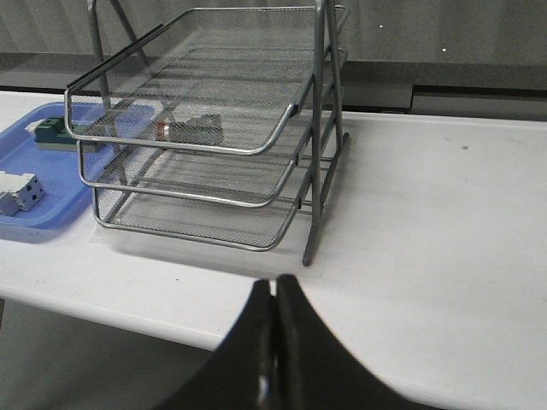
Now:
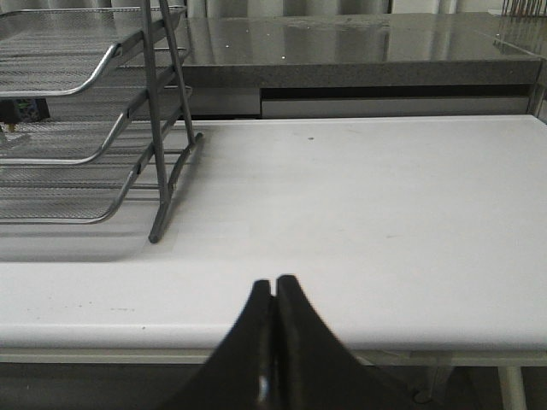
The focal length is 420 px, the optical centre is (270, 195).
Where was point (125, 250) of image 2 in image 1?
[282, 270]
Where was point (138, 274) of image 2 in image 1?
hidden
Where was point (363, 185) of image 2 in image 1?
[522, 223]
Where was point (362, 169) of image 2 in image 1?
[522, 199]
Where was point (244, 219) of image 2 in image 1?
[390, 250]
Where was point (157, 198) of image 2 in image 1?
[308, 213]
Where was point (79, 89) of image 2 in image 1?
[259, 151]
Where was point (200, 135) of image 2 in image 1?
[347, 135]
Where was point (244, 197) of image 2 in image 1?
[390, 222]
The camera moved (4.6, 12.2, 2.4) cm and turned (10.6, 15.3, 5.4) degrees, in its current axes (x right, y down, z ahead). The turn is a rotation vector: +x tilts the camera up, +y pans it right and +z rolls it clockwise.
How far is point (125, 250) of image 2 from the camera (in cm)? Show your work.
Same point in image 1: (282, 270)
Lens distortion: small
Without the rotation = (282, 270) rotated by (-10.6, -15.3, -5.4) degrees = (177, 361)
Parallax in y = 361 - 250 = 111 px
Pixels from centre = 361 - 195 = 166 px
Depth = (focal length · move down - pixels from centre · move ahead) / parallax = (420 · 12.2 - 166 · 2.4) / 111 = (5124 - 398.4) / 111 = 4725.6 / 111 = 42.6 cm
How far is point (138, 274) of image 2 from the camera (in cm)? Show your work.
Same point in image 1: hidden, so can't triangulate
Estimated depth ≈ 39.1 cm
